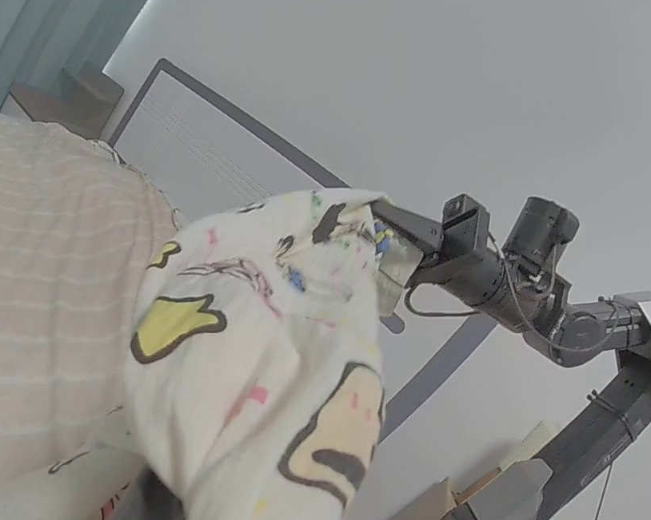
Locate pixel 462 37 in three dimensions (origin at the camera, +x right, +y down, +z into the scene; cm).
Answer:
(41.6, -60.8, 109.0)

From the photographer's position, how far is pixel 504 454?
1.064 meters

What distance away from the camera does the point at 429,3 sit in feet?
3.673

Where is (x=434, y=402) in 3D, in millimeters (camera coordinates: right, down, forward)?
(302, 378, 1118)

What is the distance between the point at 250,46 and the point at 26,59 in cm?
96.7

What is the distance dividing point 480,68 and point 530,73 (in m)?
0.136

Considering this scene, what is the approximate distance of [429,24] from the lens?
1.120 m

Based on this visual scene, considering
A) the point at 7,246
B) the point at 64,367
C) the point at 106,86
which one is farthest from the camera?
the point at 106,86

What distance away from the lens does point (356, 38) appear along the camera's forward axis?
3.897 ft

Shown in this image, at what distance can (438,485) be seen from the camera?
43.39 inches

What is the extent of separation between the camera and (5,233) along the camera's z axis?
65.1 cm

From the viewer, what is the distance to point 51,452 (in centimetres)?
40.7

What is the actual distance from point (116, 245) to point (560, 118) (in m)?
1.137

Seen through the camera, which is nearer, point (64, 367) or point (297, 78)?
point (64, 367)

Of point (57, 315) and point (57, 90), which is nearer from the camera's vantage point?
point (57, 315)

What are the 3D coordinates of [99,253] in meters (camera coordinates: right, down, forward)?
(-0.484, -0.008, 0.806)

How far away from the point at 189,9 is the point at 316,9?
0.575 m

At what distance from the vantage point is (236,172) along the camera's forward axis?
4.062ft

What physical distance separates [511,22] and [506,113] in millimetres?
273

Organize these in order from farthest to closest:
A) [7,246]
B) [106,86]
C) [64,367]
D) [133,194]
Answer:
[106,86] → [133,194] → [7,246] → [64,367]

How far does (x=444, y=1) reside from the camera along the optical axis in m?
1.106

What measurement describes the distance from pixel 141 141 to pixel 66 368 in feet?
3.722

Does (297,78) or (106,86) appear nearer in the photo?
(297,78)
